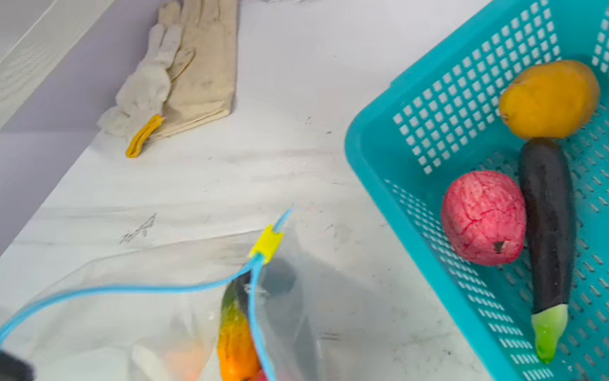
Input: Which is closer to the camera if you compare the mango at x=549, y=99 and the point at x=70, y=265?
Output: the mango at x=549, y=99
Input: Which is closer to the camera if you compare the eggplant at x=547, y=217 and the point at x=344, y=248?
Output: the eggplant at x=547, y=217
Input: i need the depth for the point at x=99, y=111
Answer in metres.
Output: 0.753 metres
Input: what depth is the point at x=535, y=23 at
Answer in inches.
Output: 14.6 inches
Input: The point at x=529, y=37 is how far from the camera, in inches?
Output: 14.8 inches
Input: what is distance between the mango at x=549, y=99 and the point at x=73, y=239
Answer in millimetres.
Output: 553 millimetres
